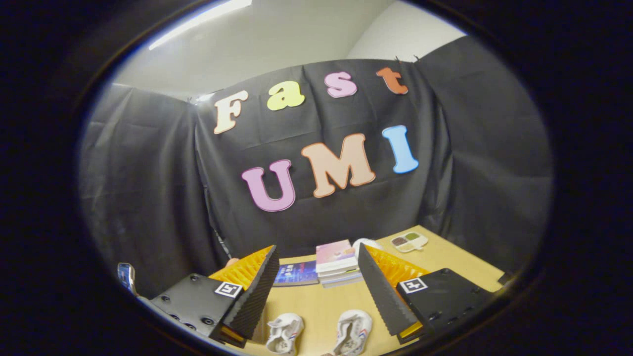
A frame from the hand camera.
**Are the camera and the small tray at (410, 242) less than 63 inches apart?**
yes

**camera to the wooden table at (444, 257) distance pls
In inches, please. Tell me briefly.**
Somewhere near 17.0 inches.

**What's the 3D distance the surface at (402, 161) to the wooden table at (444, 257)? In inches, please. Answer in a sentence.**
My estimate is 24.8 inches.

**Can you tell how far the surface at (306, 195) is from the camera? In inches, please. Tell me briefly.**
About 35.2 inches from the camera.

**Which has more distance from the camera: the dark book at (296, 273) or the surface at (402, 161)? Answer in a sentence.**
The farther one is the surface at (402, 161).

